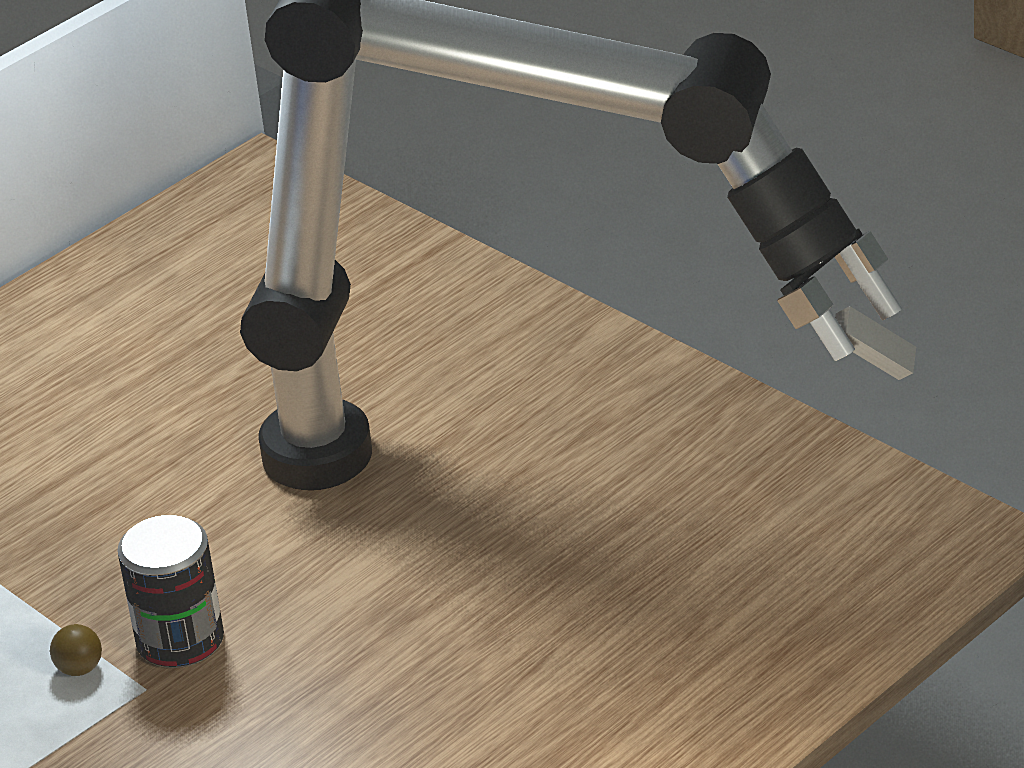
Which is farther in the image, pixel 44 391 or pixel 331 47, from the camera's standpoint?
pixel 44 391

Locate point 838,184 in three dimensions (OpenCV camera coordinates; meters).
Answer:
(0.444, -0.271, 4.421)

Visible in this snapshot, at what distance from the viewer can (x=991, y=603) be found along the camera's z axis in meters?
2.689

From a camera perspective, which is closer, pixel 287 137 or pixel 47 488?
pixel 287 137

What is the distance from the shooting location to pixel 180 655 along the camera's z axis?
268.5cm

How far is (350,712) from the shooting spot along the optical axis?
103.91 inches

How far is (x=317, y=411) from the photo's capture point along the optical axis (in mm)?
2841

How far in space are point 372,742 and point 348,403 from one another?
1.330ft

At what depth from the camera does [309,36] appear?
2.578 meters

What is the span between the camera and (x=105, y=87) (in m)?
3.172

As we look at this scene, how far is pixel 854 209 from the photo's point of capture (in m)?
4.371

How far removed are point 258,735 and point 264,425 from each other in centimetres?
36.4

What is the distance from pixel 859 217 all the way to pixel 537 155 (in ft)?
1.561

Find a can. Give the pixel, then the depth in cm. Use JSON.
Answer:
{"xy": [171, 591], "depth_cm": 264.3}

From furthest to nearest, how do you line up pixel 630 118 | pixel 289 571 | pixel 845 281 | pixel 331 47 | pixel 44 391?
pixel 630 118 > pixel 845 281 > pixel 44 391 > pixel 289 571 > pixel 331 47

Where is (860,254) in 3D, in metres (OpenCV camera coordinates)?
(0.287, -0.107, 2.683)

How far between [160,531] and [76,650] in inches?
4.72

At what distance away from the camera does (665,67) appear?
8.607 ft
